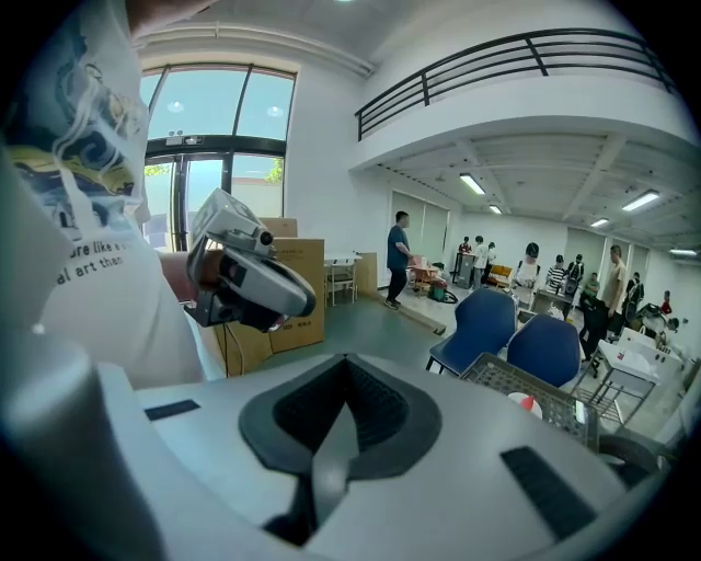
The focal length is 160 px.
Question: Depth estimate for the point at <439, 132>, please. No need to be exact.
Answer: It's about 4 feet away.

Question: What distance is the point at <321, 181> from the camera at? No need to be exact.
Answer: The depth is 9 feet.

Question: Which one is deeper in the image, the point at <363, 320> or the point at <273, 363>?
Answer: Farther: the point at <363, 320>

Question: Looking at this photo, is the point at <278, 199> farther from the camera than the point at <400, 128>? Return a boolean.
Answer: true

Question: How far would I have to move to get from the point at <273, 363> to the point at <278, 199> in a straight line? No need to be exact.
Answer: Just about 8 feet.

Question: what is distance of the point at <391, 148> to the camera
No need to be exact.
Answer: The depth is 6 feet.

